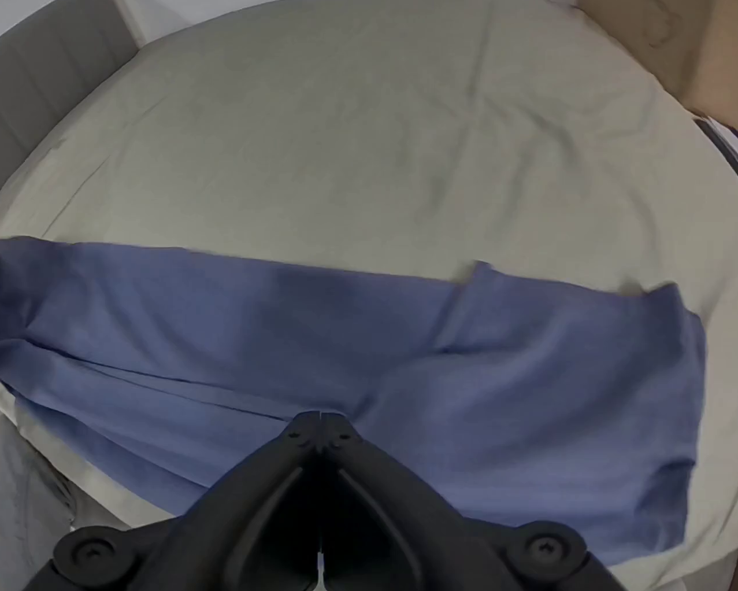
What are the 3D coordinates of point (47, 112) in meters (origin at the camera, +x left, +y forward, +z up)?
(0.882, 0.508, 0.516)

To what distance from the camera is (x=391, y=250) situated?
0.746ft

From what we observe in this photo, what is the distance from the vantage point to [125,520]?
145 mm

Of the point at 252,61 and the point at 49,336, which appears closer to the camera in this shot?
the point at 49,336

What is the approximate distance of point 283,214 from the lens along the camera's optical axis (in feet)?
0.827

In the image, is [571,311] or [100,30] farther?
[100,30]

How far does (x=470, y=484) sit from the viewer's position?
0.136 meters

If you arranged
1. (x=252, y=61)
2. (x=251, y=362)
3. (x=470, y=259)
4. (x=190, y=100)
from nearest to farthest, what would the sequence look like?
(x=251, y=362), (x=470, y=259), (x=190, y=100), (x=252, y=61)

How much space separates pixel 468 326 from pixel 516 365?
35 mm

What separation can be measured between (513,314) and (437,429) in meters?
0.082

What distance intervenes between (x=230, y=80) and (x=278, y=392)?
47.5 cm

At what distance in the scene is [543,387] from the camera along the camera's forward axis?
0.165m

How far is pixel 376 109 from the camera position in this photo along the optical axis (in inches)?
12.36

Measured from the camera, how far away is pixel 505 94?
31.6 cm

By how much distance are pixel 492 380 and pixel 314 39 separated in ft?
1.906

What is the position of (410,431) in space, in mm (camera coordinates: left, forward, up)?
(-21, 152, -66)

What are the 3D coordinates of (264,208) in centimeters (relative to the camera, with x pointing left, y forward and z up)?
(8.6, 25.7, 7.2)

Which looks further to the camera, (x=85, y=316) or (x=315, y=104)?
(x=315, y=104)

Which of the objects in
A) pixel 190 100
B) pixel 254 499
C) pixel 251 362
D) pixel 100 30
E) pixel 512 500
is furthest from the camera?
pixel 100 30

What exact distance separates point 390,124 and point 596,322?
0.252 meters

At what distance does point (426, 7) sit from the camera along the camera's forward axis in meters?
0.515

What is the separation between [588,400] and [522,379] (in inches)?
1.85

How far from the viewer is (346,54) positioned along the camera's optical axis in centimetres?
39.9
